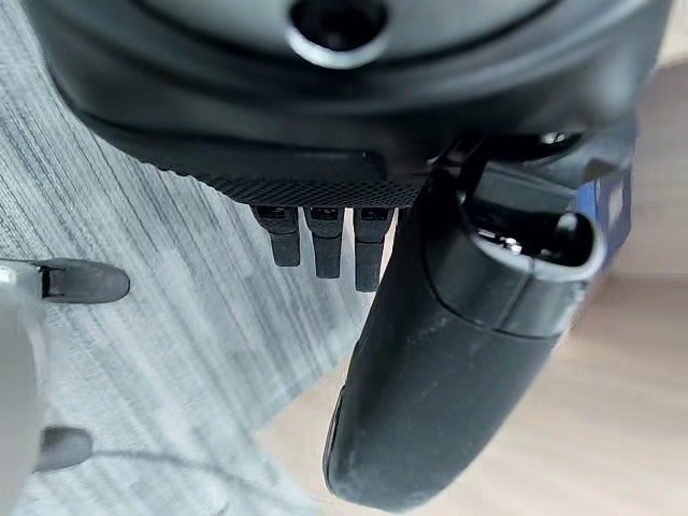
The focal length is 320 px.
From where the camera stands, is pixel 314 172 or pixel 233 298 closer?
pixel 314 172

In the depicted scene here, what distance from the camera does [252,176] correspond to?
0.072m

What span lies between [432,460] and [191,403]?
2.264ft

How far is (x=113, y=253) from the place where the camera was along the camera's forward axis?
0.533 m

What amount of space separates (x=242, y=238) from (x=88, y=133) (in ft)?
0.914

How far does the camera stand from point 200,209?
0.606 metres

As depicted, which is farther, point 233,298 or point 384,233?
point 233,298

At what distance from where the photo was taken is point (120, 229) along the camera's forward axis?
0.537 metres

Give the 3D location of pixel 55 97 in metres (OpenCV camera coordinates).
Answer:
(-0.445, -0.254, 0.474)

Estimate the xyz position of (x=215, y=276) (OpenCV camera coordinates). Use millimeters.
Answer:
(-279, 12, 634)

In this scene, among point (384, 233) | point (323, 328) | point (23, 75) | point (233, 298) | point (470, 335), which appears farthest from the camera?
point (323, 328)

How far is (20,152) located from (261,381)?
1.802 feet

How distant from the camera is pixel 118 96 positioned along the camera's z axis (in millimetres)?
51

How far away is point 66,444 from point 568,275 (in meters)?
0.738

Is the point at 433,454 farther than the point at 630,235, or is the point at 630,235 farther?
the point at 630,235

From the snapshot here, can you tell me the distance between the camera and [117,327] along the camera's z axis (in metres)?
0.547

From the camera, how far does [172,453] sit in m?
0.616

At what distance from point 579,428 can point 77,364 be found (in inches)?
29.43

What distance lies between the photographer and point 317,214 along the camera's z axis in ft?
0.441

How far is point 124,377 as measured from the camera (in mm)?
558

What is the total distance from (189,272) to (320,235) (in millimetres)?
534

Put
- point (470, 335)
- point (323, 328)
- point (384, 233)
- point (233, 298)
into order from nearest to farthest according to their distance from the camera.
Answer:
point (470, 335), point (384, 233), point (233, 298), point (323, 328)

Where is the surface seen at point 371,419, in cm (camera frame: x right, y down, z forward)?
(0.2, 2.9, 6.4)
